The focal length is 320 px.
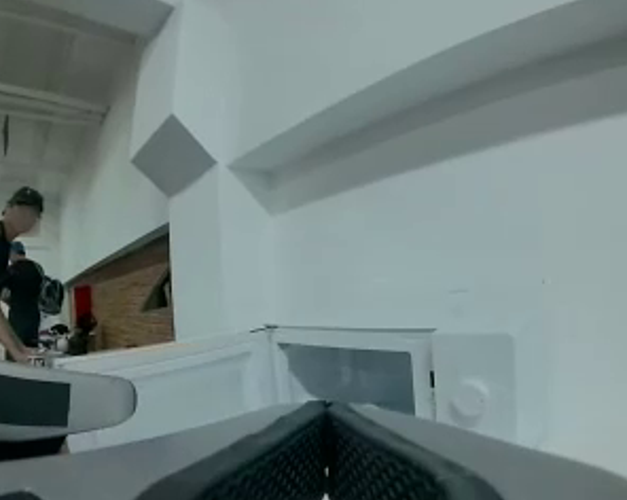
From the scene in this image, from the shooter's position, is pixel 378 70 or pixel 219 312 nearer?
pixel 378 70

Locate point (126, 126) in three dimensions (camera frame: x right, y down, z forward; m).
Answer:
(-1.364, -0.881, 2.067)

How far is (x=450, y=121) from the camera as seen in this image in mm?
657

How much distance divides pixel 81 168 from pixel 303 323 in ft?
12.764

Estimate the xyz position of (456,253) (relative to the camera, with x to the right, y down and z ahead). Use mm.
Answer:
(308, 8, 650)

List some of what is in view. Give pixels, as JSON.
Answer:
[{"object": "microwave", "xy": [371, 371]}]

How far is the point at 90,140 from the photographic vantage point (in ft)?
10.267

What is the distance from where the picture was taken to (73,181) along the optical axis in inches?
150.86

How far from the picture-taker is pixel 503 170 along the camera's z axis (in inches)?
22.82

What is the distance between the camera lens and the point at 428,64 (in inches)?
21.41

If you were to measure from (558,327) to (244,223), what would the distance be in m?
0.875

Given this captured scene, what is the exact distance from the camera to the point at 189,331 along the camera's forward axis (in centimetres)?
107.9

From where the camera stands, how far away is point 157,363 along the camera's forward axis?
0.445 metres

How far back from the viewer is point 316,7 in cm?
71.7

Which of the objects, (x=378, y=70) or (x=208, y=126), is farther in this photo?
(x=208, y=126)

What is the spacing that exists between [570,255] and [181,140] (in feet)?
3.511

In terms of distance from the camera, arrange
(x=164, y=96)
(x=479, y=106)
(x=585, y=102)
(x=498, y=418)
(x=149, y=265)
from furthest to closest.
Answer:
(x=149, y=265) > (x=164, y=96) > (x=479, y=106) > (x=585, y=102) > (x=498, y=418)

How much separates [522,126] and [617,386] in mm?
543
